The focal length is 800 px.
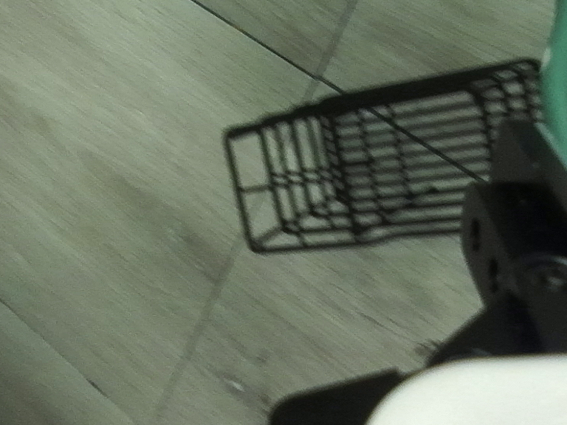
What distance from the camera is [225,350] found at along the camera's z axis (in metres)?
0.529

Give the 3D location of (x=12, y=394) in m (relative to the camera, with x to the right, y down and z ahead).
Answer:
(-0.226, 0.152, 0.665)

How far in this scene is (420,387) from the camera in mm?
82

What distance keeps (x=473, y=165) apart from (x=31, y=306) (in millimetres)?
375

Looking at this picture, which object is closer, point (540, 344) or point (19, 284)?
point (540, 344)

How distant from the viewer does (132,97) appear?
509 millimetres

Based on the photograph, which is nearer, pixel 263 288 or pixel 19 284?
pixel 263 288

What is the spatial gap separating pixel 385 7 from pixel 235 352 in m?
0.244

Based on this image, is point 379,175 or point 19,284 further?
point 19,284

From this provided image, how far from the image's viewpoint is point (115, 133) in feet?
1.723

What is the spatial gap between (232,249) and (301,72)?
0.409ft

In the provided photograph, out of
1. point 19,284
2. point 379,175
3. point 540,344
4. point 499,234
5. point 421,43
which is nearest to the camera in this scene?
point 540,344

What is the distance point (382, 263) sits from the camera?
17.74 inches

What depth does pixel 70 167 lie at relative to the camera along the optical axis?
0.555 metres

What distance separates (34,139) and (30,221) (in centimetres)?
6.6

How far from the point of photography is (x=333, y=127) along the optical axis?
438mm

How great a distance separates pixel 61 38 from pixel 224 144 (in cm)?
14.3

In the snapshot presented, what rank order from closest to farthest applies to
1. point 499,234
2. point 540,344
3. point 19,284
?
point 540,344, point 499,234, point 19,284

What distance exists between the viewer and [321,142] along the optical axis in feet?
1.463

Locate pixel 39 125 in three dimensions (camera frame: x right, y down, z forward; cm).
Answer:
(-17.3, -6.2, 55.9)

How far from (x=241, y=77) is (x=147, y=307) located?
186mm

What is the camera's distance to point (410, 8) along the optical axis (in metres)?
0.400

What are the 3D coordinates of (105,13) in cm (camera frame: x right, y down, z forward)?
(-11.4, -12.7, 50.2)
